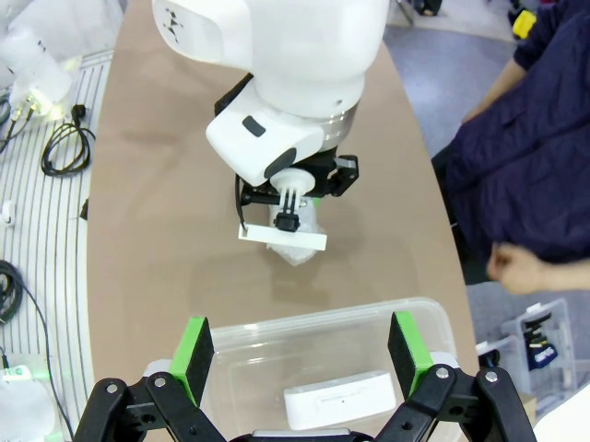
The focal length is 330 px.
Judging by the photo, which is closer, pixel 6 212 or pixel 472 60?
pixel 6 212

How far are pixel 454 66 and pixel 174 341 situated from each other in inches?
87.70

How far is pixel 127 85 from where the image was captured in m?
0.58

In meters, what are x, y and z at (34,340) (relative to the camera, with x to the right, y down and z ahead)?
(-0.562, 0.243, 0.542)

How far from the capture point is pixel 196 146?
540 mm

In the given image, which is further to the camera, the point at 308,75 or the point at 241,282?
the point at 241,282

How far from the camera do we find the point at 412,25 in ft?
6.40

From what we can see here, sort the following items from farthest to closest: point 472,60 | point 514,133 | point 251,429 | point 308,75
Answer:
point 472,60
point 514,133
point 251,429
point 308,75

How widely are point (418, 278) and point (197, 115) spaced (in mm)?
460

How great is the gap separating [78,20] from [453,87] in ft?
7.47

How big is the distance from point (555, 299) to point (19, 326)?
7.071ft

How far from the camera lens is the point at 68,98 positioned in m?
0.72

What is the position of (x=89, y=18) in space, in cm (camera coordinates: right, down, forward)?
(-117.0, -119.5, 139.8)

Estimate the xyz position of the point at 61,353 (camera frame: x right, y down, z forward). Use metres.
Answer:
(-0.484, 0.260, 0.545)

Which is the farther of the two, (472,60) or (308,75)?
(472,60)

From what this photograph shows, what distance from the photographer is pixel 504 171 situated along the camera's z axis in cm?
50.9

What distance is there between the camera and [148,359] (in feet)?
1.43

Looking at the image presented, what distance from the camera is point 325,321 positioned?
367 mm

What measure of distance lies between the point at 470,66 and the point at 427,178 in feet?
6.35

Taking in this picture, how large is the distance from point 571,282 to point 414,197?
31.7cm

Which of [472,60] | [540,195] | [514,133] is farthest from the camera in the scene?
[472,60]

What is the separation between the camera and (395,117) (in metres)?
0.57

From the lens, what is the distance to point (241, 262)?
19.08 inches
